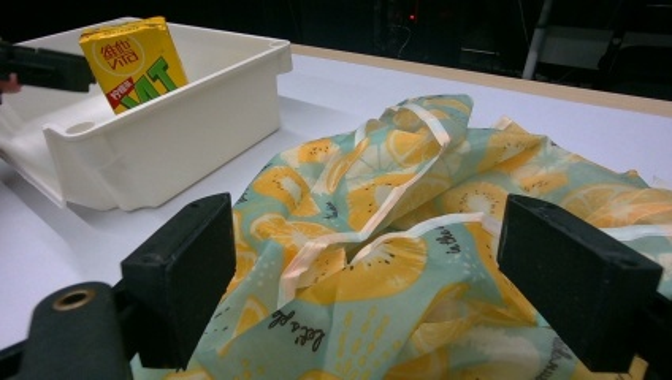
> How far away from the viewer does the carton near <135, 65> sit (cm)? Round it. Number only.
28
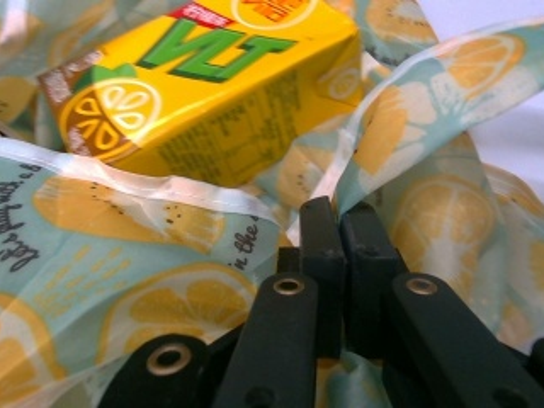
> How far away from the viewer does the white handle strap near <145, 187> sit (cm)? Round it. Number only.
10
